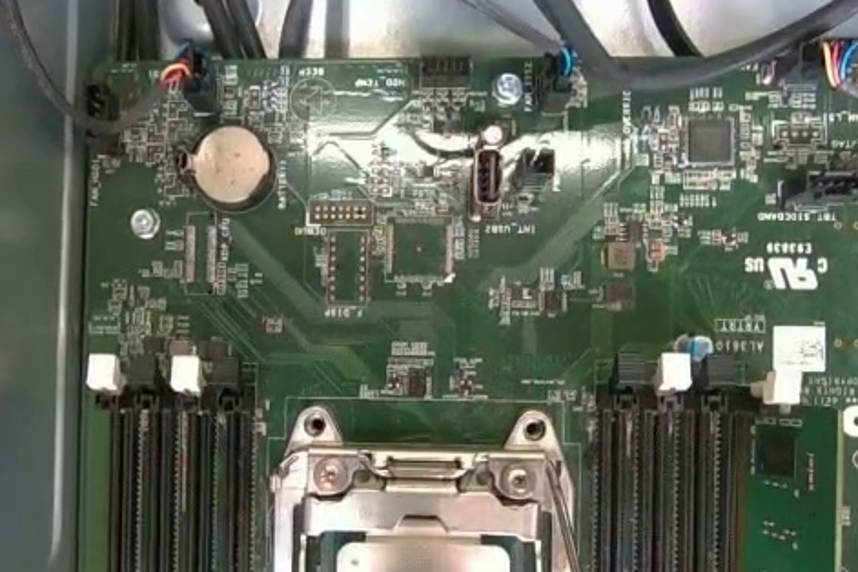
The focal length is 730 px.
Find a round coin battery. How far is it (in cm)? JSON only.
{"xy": [226, 166], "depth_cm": 18.4}
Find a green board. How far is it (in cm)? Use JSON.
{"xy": [390, 257], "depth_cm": 18.7}
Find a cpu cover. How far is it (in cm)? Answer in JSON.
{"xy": [418, 509], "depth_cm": 17.8}
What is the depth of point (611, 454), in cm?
18.1
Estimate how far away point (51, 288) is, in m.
0.180
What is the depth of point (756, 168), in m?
0.183
